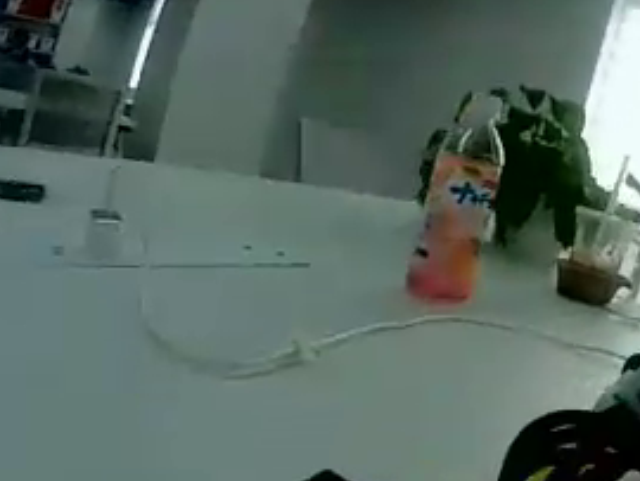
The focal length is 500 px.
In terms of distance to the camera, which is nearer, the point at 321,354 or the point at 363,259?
the point at 321,354

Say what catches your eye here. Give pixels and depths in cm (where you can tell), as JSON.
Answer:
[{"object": "green plant", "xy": [536, 157], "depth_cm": 76.3}, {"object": "black data cable", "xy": [558, 460]}, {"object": "orange bottle", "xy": [458, 214], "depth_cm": 43.4}, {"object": "white cord", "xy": [292, 356]}]

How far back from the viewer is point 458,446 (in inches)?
8.76

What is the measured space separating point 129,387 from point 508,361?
10.36 inches

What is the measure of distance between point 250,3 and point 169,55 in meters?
0.514

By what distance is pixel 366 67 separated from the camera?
3378 millimetres

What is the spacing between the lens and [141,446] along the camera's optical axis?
18.3 cm

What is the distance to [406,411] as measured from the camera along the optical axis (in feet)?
0.831

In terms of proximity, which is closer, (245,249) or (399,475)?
(399,475)

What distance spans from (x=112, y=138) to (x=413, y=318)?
188.5 cm

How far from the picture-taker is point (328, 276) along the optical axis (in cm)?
47.7

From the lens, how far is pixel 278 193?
3.021 feet

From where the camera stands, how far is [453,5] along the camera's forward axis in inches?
112.92

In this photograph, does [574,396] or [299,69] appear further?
[299,69]

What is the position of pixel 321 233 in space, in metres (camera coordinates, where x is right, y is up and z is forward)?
(0.001, 0.009, 0.667)

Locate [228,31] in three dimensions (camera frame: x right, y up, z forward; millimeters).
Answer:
(-560, 1091, 2538)

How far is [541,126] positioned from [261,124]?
86.61 inches

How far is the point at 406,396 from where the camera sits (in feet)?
0.880
